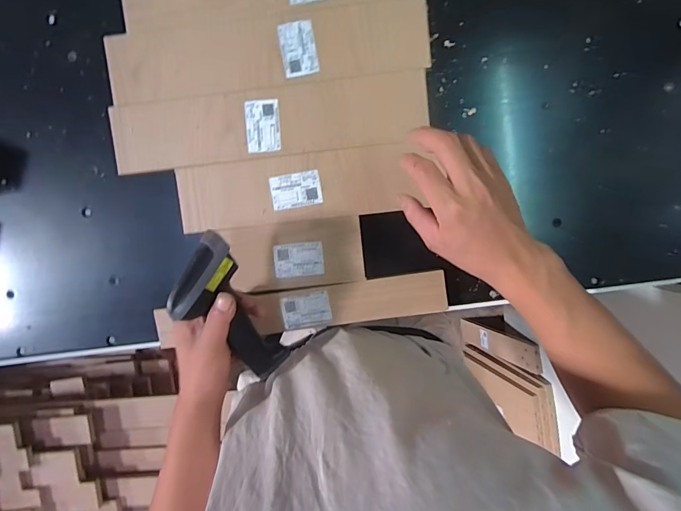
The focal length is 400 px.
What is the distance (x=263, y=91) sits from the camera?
1.578 feet

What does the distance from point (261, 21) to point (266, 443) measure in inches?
18.07

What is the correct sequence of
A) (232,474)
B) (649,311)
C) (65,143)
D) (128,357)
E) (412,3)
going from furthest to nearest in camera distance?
(128,357) → (649,311) → (65,143) → (412,3) → (232,474)

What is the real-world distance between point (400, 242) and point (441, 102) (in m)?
0.176

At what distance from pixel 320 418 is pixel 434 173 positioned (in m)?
0.242

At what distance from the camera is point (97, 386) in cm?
119.7

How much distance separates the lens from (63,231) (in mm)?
528

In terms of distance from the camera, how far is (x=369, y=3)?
1.525ft

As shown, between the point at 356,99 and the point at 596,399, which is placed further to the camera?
the point at 356,99

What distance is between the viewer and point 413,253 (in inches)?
19.32

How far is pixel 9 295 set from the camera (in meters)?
0.551

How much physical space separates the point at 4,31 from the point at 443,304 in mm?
638

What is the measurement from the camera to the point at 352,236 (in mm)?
493

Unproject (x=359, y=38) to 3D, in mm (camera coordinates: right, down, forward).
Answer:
(22, -251, 469)

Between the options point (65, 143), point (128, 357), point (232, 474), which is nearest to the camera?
point (232, 474)

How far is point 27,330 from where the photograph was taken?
1.812 ft

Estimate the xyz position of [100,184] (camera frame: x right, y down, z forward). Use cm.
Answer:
(-30.8, -9.1, 52.1)

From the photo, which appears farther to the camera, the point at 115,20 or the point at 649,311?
the point at 649,311

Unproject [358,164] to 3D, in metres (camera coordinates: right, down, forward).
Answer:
(0.022, -0.110, 0.487)

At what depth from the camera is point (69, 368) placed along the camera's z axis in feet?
4.335

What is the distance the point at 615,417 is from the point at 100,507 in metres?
1.169

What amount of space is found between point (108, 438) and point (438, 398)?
3.438 feet

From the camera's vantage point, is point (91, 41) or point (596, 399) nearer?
point (596, 399)
